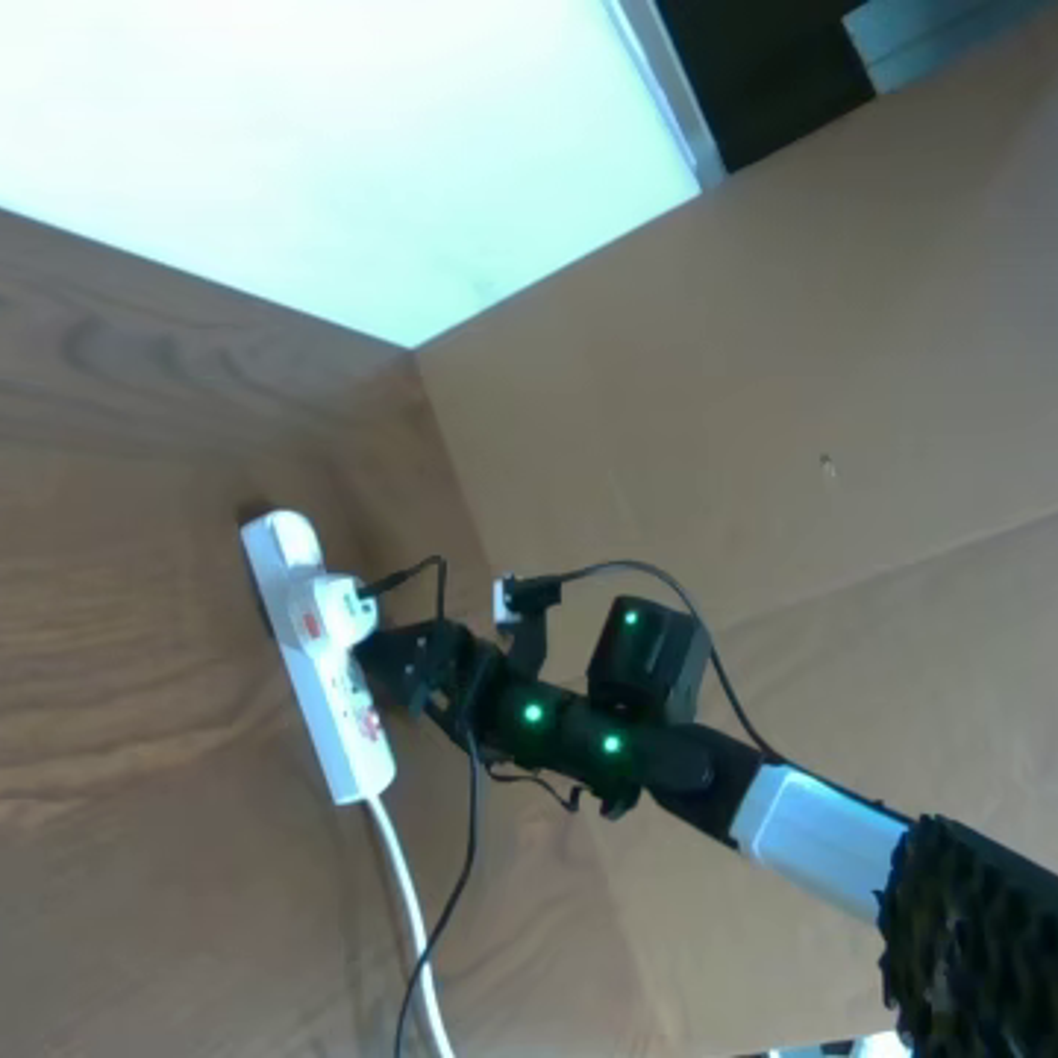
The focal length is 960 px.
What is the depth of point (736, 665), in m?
0.927
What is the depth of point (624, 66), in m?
0.667
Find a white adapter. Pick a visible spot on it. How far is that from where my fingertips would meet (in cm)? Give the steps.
Where the fingertips would meet: at (418, 868), depth ~ 9.5 cm
White adapter: at (324, 618), depth ~ 63.1 cm
Ahead = object depth - fingertip depth = 63.1 - 9.5 = 53.6 cm
Right of the fingertips ~ -6.7 cm
Down from the fingertips ~ 2.5 cm
Straight-line distance = sqrt(ahead**2 + right**2 + down**2) = sqrt(53.6**2 + (-6.7)**2 + 2.5**2) = 54.1 cm
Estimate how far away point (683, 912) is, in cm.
94.6
